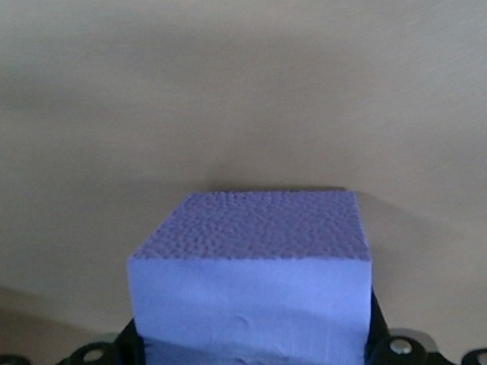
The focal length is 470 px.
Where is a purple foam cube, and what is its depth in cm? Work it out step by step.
Position in the image: (258, 274)
Opposite edges: (129, 284), (370, 284)
Size in the image = 370 - 129 = 241 px
Physical size: about 5.7 cm
Distance = focal length * physical size / size in the image = 470 * 5.7 / 241 = 11.1 cm
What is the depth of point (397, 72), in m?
0.17
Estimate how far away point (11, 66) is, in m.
0.17
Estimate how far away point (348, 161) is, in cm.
17.2
